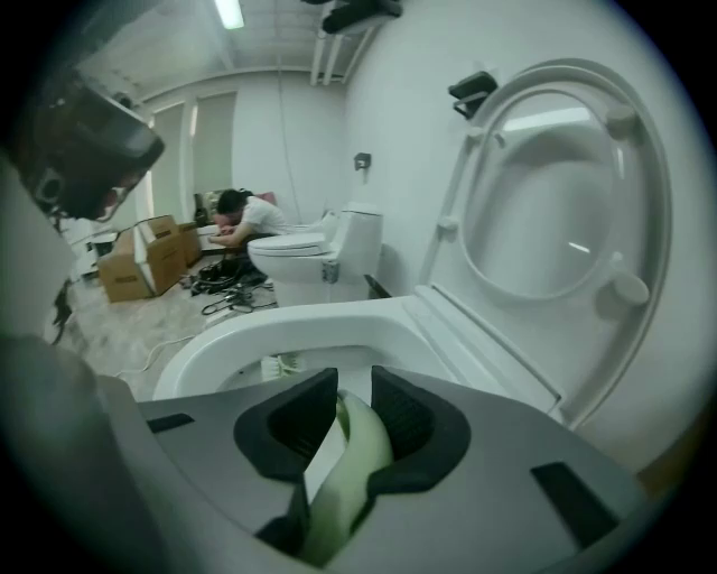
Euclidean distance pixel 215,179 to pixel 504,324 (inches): 124.7
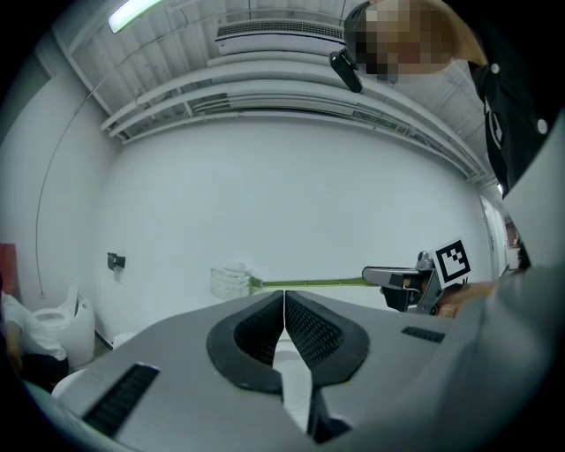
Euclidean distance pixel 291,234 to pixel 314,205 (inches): 9.8
